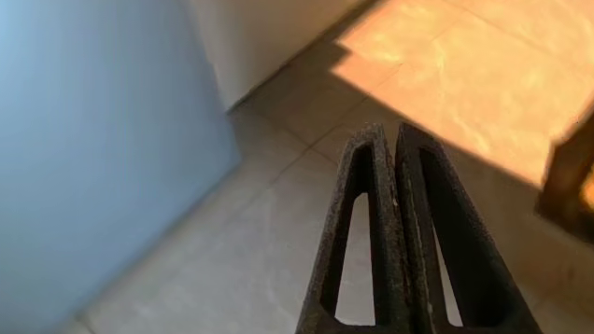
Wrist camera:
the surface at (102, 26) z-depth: 91.6 centimetres
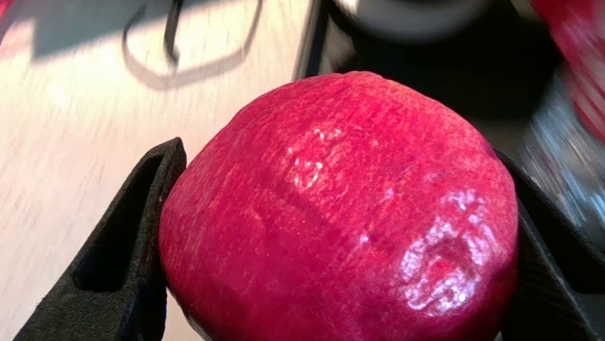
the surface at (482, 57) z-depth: 29.1 centimetres
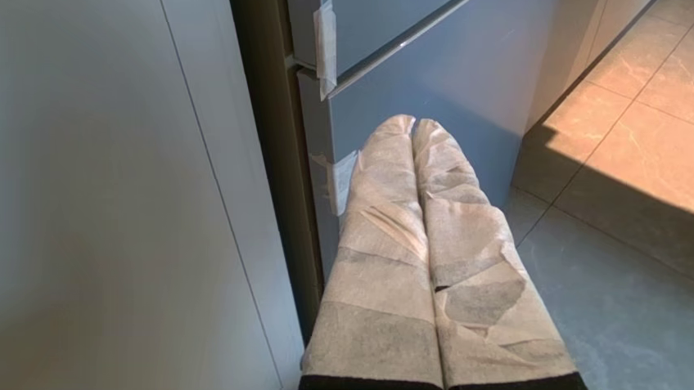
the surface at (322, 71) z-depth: 52.3 centimetres
